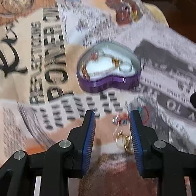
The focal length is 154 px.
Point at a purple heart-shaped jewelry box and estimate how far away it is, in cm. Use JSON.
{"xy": [109, 70], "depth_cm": 23.5}
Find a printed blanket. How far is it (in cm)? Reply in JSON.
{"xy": [12, 65], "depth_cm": 23.5}
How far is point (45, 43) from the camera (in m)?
0.286
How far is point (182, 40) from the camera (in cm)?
35.4
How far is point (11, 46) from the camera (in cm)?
25.6
